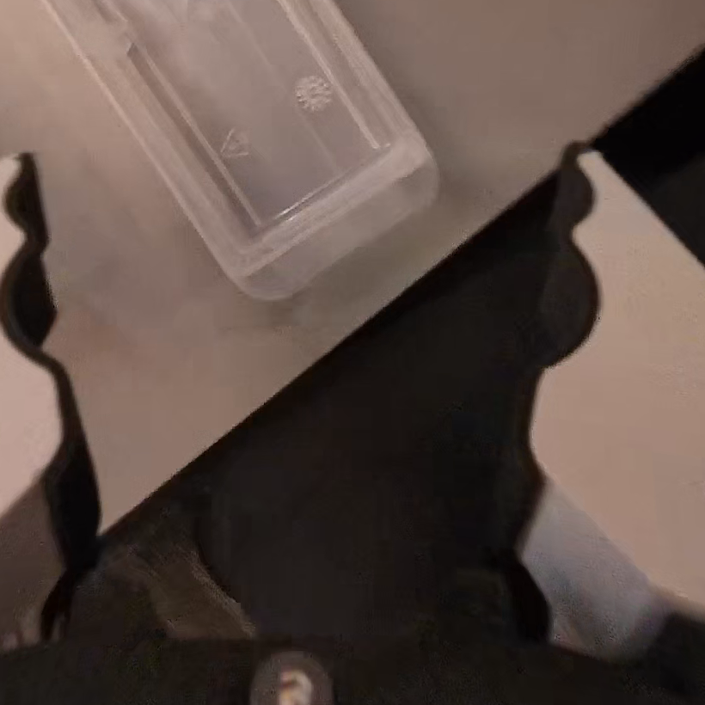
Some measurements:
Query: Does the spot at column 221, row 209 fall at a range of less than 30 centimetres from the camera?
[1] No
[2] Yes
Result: [2] Yes
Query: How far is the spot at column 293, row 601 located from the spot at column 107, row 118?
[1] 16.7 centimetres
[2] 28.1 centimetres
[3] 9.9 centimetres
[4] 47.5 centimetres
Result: [1] 16.7 centimetres
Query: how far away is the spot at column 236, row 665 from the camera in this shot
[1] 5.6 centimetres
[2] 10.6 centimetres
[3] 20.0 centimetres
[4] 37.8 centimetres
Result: [1] 5.6 centimetres
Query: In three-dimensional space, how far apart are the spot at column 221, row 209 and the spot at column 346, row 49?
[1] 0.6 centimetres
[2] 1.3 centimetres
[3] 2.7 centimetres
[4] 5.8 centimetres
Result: [4] 5.8 centimetres
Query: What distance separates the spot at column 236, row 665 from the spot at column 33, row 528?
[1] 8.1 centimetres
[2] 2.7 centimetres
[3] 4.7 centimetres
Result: [2] 2.7 centimetres
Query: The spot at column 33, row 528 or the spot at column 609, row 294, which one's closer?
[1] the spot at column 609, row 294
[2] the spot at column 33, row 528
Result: [2] the spot at column 33, row 528
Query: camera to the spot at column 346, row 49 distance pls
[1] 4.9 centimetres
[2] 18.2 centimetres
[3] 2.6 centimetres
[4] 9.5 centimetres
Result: [2] 18.2 centimetres
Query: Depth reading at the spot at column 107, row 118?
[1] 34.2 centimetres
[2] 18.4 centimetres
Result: [2] 18.4 centimetres
